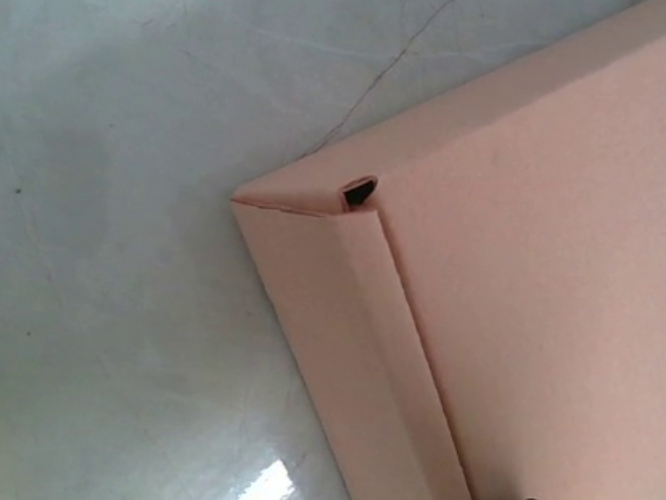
Question: How far from the camera would you say the spot at pixel 364,107 is? Roughly is fine. Tell me briefly.
Answer: The z-distance from the camera to the spot at pixel 364,107 is 122 mm.

Question: How far from the camera would you say the spot at pixel 355,440 is? Roughly is fine. Tell me briefly.
Answer: The z-distance from the camera to the spot at pixel 355,440 is 108 mm.

Question: How far from the camera would you say the spot at pixel 459,104 is? Roughly is fine. Tell me briefly.
Answer: The z-distance from the camera to the spot at pixel 459,104 is 110 mm.

Question: How far from the camera would you say the spot at pixel 422,126 is? Roughly is fine. Tell me briefly.
Answer: The z-distance from the camera to the spot at pixel 422,126 is 102 mm.

Question: How far from the camera would you say the spot at pixel 80,150 is? Roughly is fine. Tell me briefly.
Answer: The z-distance from the camera to the spot at pixel 80,150 is 98 mm.

